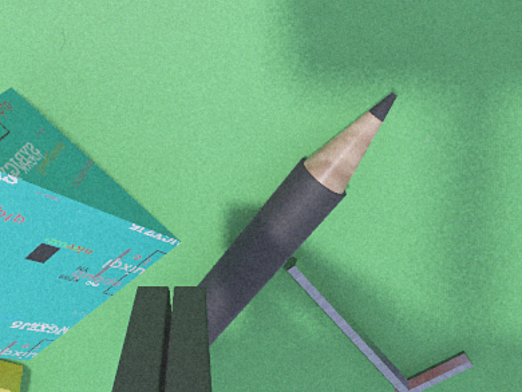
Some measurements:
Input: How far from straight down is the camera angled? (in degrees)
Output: 28 degrees
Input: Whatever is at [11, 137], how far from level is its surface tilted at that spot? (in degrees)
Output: 90 degrees
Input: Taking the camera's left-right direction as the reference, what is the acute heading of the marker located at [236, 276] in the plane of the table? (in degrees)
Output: 54 degrees
